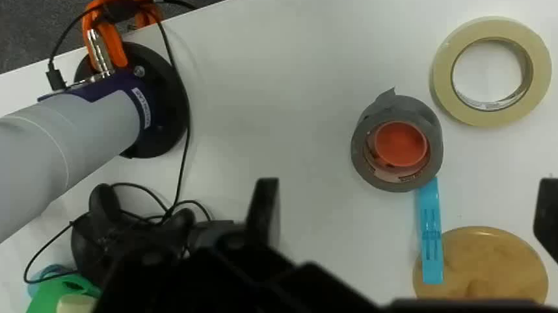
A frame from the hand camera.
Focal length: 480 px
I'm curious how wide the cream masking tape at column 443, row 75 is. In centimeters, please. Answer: 12.3 cm
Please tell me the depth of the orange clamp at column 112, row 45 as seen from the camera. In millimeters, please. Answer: 592 mm
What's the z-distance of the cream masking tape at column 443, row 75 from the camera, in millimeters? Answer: 528 mm
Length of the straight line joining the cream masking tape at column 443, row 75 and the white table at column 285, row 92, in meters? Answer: 0.189 m
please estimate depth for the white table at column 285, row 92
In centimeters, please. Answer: 58.9 cm
